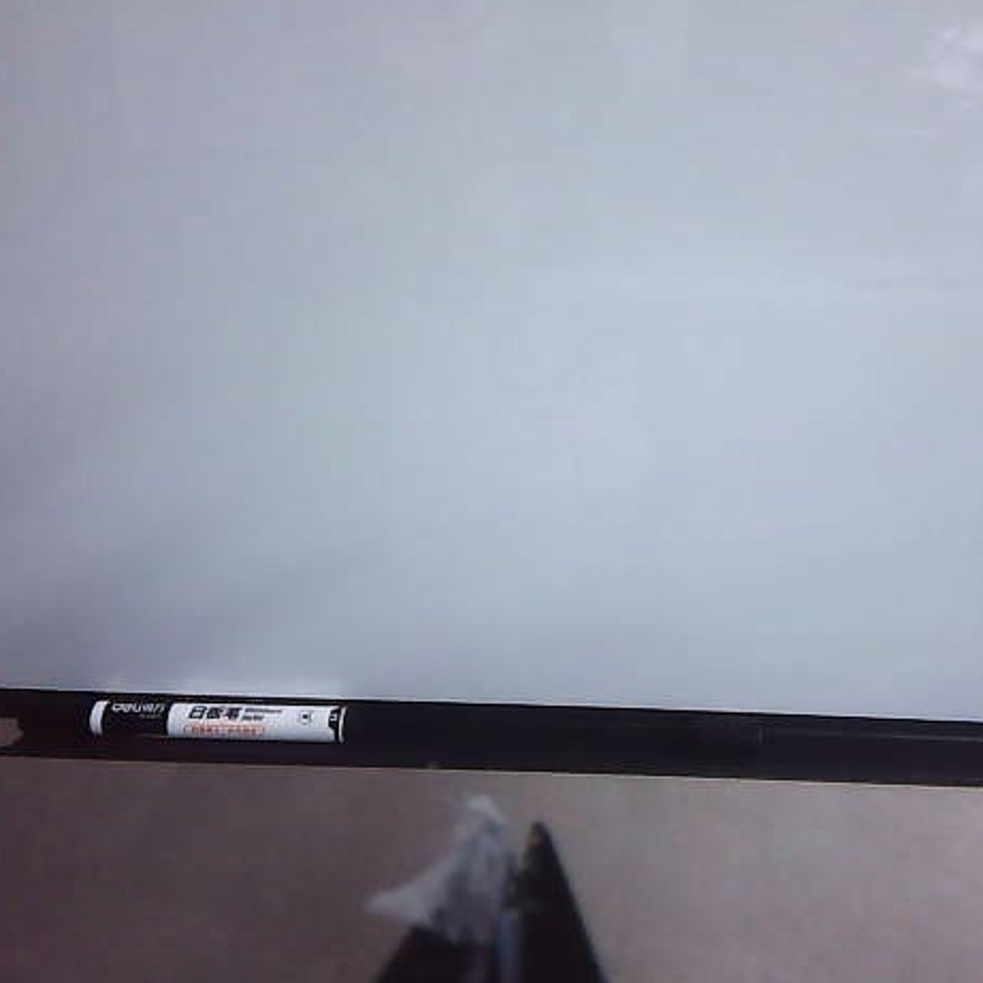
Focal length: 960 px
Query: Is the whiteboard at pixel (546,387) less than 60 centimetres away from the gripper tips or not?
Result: Yes.
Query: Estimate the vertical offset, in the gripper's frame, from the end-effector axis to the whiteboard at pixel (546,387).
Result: Down 8.0 centimetres.
